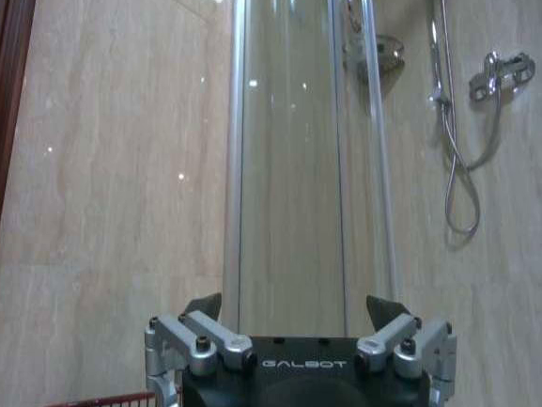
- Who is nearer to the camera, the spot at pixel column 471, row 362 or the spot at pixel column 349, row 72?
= spot at pixel column 349, row 72
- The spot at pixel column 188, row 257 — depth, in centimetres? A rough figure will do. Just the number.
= 82
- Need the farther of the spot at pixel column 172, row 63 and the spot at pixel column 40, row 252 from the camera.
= spot at pixel column 172, row 63
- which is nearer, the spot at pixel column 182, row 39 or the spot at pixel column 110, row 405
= spot at pixel column 110, row 405
